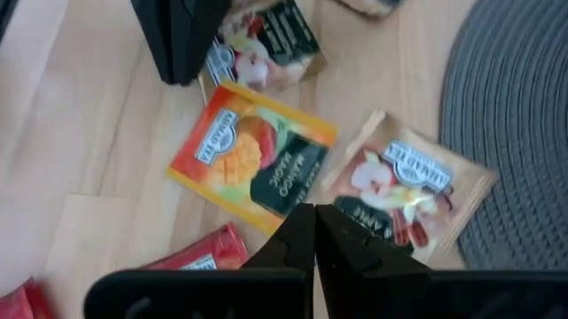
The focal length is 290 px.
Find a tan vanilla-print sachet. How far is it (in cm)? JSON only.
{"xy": [403, 185], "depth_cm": 14.4}
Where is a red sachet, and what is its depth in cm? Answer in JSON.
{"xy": [217, 252], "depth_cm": 14.5}
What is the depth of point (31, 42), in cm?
20.5
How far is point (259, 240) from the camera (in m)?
0.15
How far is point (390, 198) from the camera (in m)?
0.14
